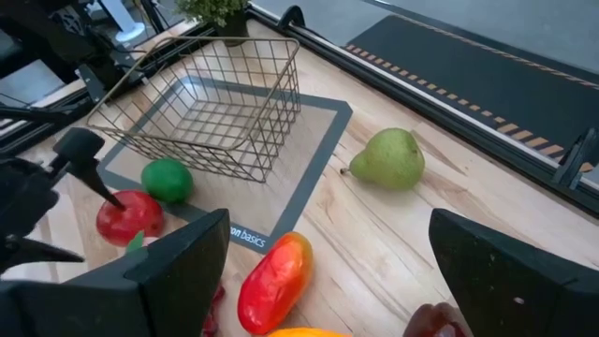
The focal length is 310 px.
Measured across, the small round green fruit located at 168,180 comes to 7.4 cm.
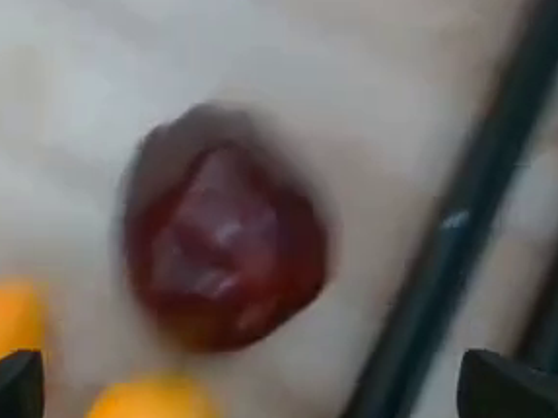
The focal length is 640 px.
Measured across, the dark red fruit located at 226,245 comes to 6.9 cm.
